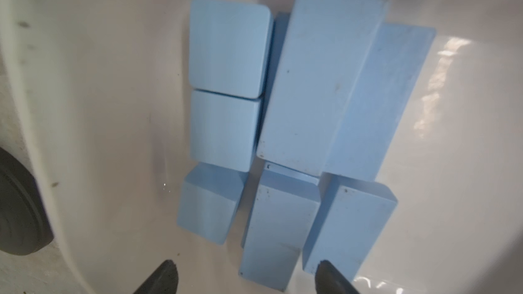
How wide does the small blue block near 229,27 measure? (Unit: centimetres) Answer in JSON.
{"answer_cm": 3.0}
How far away does the long blue brick near 337,17 sit from the point where this was shot? (Unit: centimetres) Answer in JSON.
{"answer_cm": 6.7}
What's the straight distance from the long blue brick near 337,17 over to the small blue block near 229,27? (Unit: centimetres) Answer in JSON.
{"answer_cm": 3.6}
